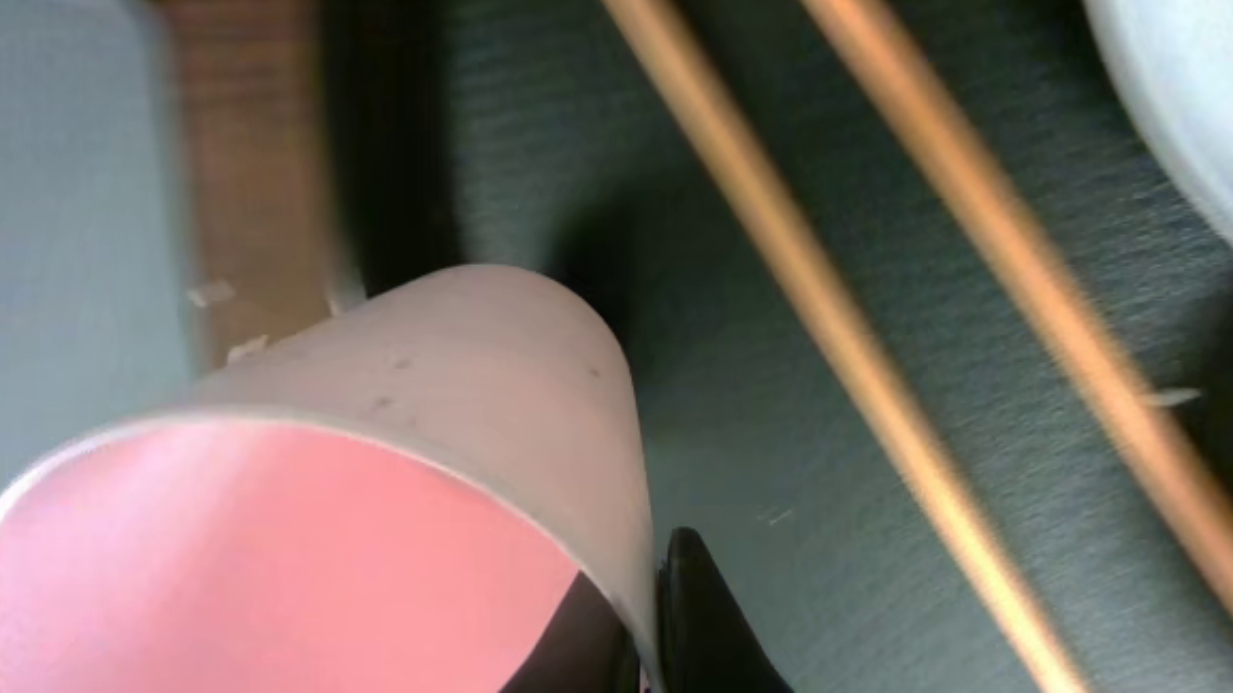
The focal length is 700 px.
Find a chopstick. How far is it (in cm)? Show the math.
Pixel: (865, 33)
Edge pixels: (1027, 319), (1076, 285)
Apparent span = √((1076 - 1027)² + (319 - 285)²) = 60 px
True span ≈ 1.0 cm
Distance from the camera = focal length · true span / apparent span = 700 · 1.0 / 60 = 11.7 cm
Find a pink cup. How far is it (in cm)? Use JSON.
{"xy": [329, 532], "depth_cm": 11.6}
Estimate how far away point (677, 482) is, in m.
0.166
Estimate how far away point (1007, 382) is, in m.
0.134
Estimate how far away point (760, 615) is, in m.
0.170
